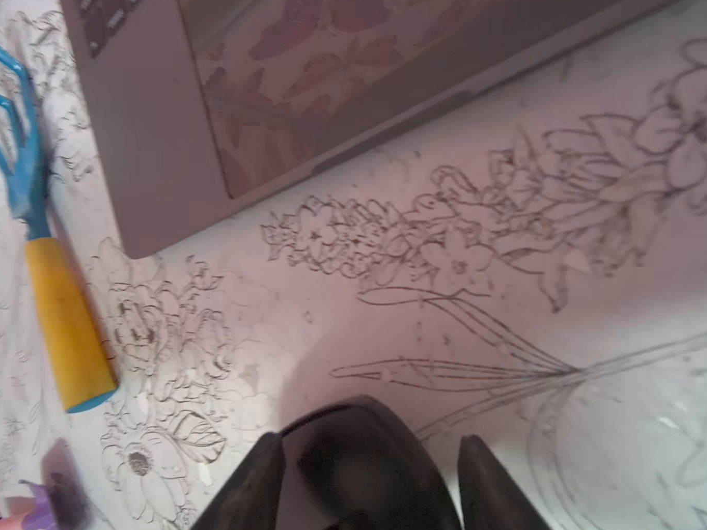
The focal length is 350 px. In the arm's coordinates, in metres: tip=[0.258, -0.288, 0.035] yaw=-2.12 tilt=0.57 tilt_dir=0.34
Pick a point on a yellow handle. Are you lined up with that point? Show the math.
Yellow handle: at (82, 374)
Spot straight below the gripper: (409, 403)
Gap right in the picture ~ -0.198 m
Gap up in the picture ~ -0.026 m, ignoring height (the point only appears above the landing spot because of the viewpoint)
Picture right, in the arm's axes = (cos(yaw), sin(yaw)) = (cos(-2.12), sin(-2.12)) = (-0.522, -0.853)
Picture up, in the arm's axes = (-sin(yaw), cos(yaw)) = (0.853, -0.522)
Move = gap right * picture right + gap up * picture up = -0.198 * (-0.522, -0.853) + (-0.026) * (0.853, -0.522) = (0.081, 0.182) m
Goal = tip + move = (0.258, -0.288) + (0.081, 0.182) = (0.339, -0.106) m
Length of the move = sqrt(0.081**2 + 0.182**2) = 0.199 m
Lined up (within 0.02 m)? 0.199 >= 0.02, so no
